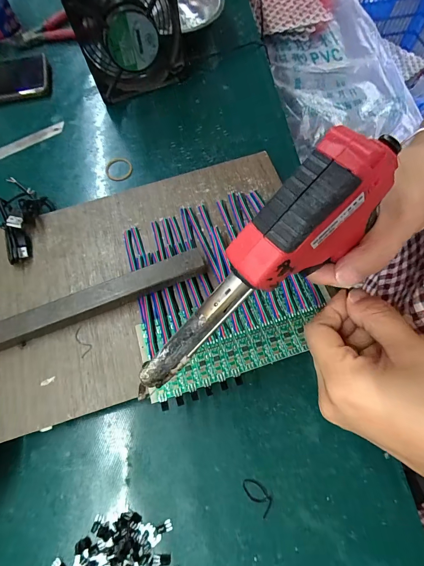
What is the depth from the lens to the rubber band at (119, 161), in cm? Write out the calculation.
Edge pixels: (105, 169), (133, 169)
True size across the view ≈ 3.4 cm
Size in pixels = 133 − 105 = 28 px
Focal length ≈ 300 px
Depth = focal length × true size ÷ size in pixels = 300 × 3.4 ÷ 28 = 36.4 cm
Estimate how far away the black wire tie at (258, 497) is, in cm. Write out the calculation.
Edge pixels: (244, 479), (268, 512)
True size across the view ≈ 3.2 cm
Size in pixels = √((268 − 244)² + (512 − 479)²) = 41 px
Depth = focal length × true size ÷ size in pixels = 300 × 3.2 ÷ 41 = 23.4 cm
